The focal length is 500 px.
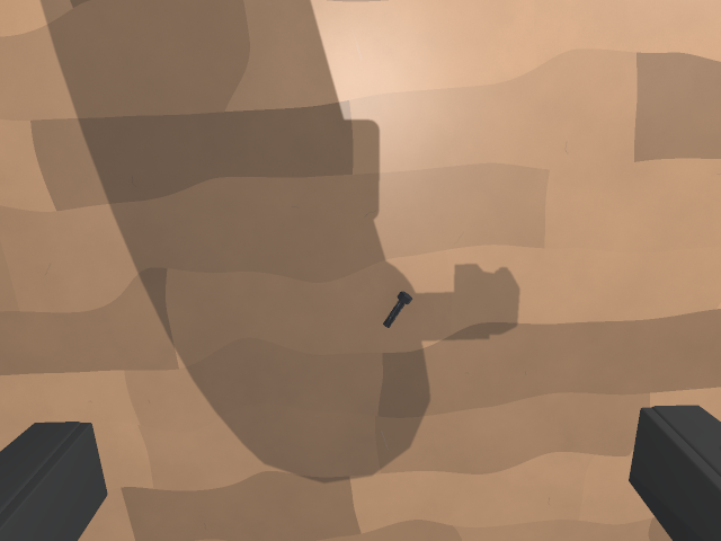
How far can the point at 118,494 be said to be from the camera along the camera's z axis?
0.414 meters

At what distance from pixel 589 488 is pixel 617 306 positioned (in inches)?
6.54

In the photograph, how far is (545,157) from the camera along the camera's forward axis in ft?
1.110

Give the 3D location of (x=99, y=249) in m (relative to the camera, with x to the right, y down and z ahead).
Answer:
(-0.185, -0.015, 0.352)

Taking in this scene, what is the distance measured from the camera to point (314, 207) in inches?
13.61

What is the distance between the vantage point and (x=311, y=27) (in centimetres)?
31.2

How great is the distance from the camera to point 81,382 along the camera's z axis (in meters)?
0.383

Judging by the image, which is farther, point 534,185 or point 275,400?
point 275,400

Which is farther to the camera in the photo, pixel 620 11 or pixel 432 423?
pixel 432 423

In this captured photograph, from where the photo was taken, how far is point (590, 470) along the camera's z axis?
416 millimetres

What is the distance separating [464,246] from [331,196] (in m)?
0.101

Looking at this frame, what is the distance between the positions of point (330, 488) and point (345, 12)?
0.360 m

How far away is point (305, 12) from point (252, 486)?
0.361m

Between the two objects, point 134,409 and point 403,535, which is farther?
point 403,535

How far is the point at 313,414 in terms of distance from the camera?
1.296 feet

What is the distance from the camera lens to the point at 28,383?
1.254 ft

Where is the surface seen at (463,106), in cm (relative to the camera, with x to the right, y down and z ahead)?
(6.8, -10.8, 32.7)
